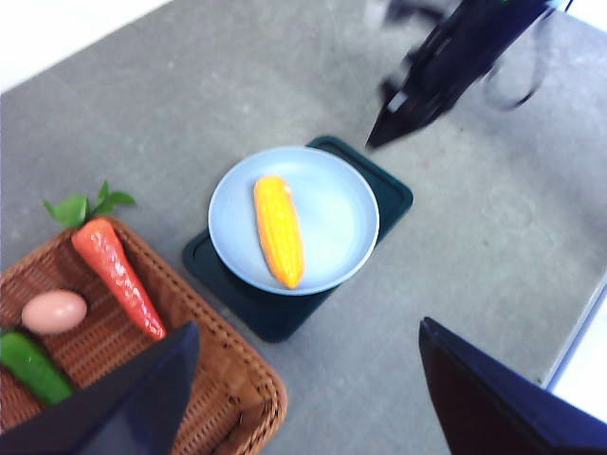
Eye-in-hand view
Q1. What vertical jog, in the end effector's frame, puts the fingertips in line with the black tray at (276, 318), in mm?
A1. 188 mm down

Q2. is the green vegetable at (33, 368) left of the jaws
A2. Yes

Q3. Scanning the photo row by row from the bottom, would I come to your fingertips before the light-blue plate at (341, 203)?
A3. Yes

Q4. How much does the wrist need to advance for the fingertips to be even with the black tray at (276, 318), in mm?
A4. 304 mm

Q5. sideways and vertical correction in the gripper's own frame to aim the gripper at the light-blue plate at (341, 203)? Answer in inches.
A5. 1.5 in to the right / 3.7 in down

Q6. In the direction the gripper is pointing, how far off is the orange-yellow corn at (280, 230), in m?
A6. 0.354 m

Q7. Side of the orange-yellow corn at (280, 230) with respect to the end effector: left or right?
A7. Left

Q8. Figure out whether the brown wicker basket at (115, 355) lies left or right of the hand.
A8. Left

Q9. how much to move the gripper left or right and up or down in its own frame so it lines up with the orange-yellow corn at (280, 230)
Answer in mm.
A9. 36 mm to the left / 104 mm down

